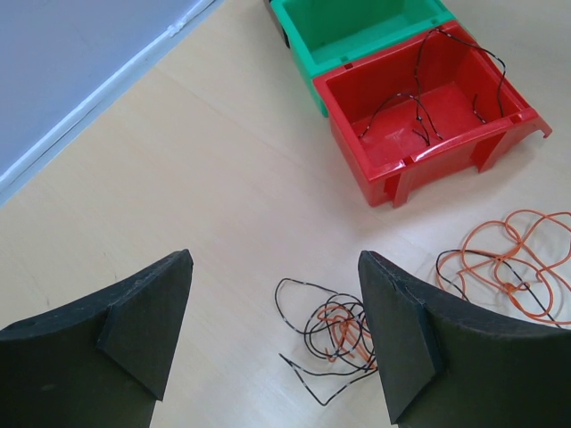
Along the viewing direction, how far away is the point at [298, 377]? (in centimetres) 29.8 centimetres
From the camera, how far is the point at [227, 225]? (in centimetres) 36.5 centimetres
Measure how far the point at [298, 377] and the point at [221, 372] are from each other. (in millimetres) 69 millimetres
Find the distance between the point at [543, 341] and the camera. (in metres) 0.043 metres
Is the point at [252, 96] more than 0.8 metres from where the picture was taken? no
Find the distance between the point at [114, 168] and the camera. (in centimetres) 42.2 centimetres
